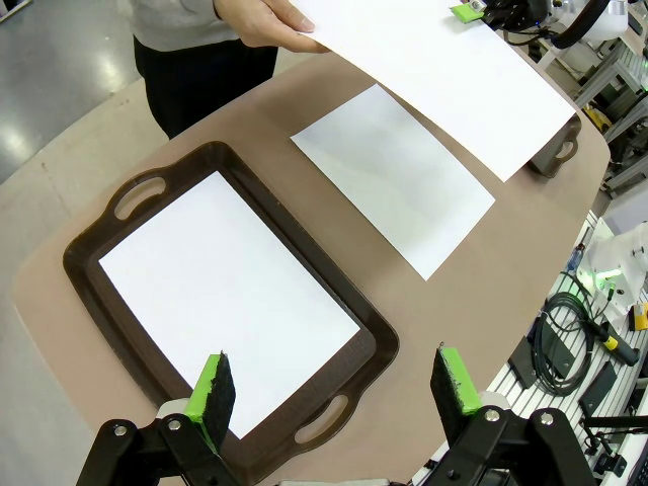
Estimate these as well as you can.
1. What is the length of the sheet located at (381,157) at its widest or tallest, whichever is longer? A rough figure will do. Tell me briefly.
Approximately 12 in.
